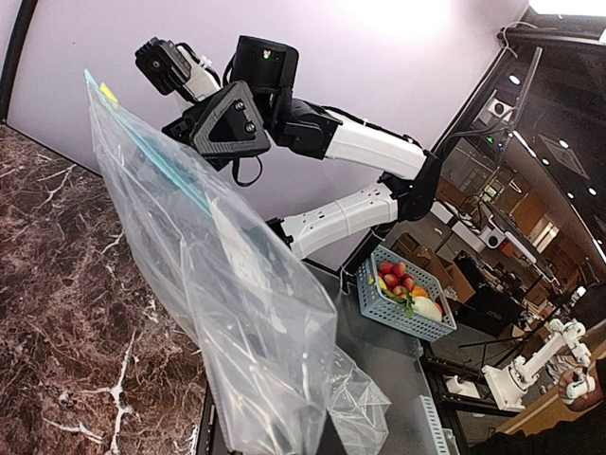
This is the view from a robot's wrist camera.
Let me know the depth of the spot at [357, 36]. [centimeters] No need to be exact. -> About 56 centimeters from the camera.
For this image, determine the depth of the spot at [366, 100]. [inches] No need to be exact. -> It's roughly 25 inches from the lens.
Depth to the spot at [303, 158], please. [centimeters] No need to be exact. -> About 70 centimeters.
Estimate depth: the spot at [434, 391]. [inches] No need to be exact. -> Around 25 inches.
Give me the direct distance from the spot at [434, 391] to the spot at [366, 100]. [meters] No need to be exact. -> That's roughly 0.67 meters.
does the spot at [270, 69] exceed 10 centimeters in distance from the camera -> yes
